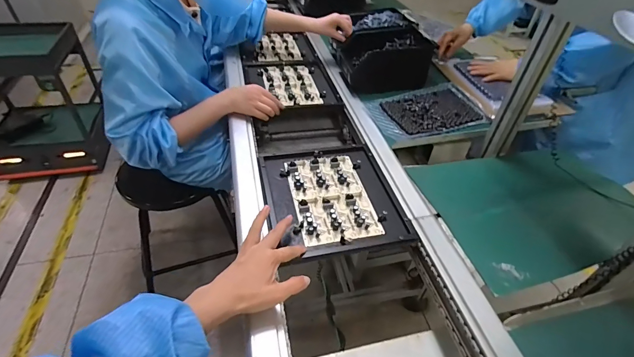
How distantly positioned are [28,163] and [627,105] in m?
2.00

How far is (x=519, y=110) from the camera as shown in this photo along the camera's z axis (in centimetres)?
65.3

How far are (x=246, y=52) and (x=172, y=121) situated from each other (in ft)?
1.22

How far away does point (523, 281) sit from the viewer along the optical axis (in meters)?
0.49

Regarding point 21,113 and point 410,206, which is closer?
point 410,206

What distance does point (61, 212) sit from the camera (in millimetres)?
1349

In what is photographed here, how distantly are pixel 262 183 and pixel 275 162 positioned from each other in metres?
0.06

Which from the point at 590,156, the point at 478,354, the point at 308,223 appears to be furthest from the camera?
the point at 590,156

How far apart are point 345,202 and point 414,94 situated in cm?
39.7

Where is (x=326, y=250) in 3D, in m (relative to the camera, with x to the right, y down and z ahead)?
(0.015, 0.111, 0.511)

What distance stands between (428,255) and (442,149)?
372 mm

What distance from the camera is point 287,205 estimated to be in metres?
0.58

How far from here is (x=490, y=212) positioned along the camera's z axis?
1.971ft

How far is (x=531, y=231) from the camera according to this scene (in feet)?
1.87

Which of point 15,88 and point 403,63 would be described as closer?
point 403,63

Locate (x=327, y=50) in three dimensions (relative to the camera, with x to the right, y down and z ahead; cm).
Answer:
(3.3, -39.6, 103.7)

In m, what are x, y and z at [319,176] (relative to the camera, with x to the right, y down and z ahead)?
(0.006, -0.004, 0.634)

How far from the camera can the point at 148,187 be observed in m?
1.01

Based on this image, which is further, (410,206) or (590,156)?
(590,156)

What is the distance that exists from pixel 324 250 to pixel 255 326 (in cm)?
14.6

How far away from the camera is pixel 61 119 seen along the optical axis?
4.652ft

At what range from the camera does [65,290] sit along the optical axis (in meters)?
1.15

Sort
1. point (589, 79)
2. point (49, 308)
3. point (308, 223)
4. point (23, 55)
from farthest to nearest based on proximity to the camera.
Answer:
point (23, 55), point (49, 308), point (589, 79), point (308, 223)
